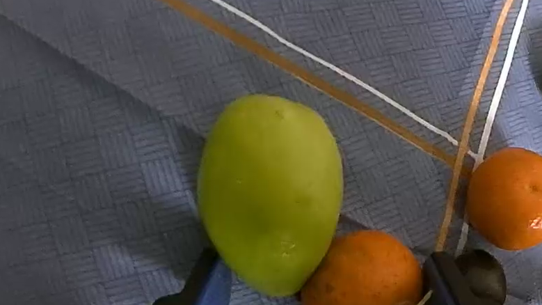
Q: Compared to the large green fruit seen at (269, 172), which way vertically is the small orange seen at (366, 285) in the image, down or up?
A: Down.
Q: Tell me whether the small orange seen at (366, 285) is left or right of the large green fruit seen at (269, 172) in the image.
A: Right.
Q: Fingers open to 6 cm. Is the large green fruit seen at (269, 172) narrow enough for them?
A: Yes.
